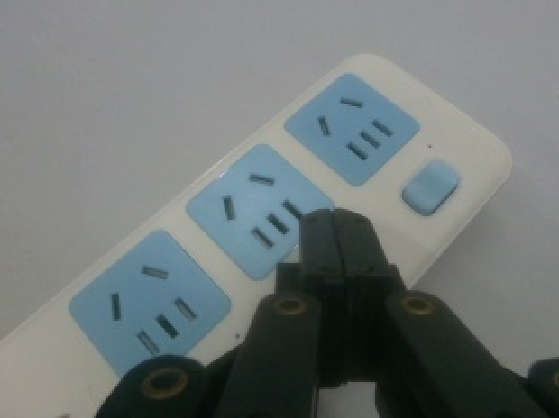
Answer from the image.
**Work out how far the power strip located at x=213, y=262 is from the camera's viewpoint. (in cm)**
Looks like 11.4 centimetres.

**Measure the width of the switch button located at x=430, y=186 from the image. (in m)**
Maybe 0.012 metres.

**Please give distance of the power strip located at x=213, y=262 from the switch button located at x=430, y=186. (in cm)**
7.0 centimetres or so.

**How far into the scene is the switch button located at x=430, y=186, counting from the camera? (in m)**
That's 0.122 metres.

